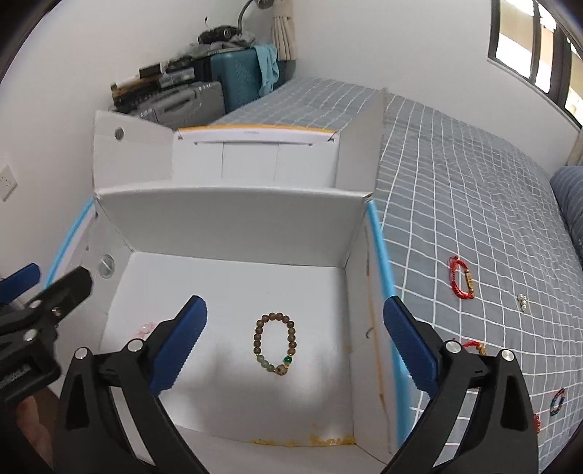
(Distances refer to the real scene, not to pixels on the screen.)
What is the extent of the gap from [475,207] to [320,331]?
0.486 metres

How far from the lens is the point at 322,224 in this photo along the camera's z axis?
0.231m

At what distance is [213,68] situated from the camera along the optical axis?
2.165 feet

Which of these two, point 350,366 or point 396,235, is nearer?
point 350,366

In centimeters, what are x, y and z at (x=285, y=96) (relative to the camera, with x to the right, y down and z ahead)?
(-5.5, -60.4, 83.1)

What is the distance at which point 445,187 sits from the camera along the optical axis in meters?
0.463

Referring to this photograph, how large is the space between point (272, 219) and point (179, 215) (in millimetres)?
107

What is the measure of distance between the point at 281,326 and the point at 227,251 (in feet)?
0.373

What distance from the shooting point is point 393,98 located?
0.815m

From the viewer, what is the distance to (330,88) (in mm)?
872

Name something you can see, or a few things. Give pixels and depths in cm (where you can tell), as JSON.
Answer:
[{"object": "open white cardboard box", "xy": [233, 219], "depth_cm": 23.0}, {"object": "blue striped pillow", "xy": [572, 197]}, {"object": "grey checked sheet", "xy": [473, 182], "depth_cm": 49.9}, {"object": "red cord bracelet", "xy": [461, 279]}]

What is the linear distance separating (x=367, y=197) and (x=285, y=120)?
589mm

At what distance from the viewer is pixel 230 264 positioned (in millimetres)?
285

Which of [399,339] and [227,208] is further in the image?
[227,208]

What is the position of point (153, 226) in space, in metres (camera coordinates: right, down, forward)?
(-0.182, -0.014, 0.241)

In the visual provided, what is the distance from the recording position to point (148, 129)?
294 mm

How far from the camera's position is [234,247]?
26.6cm
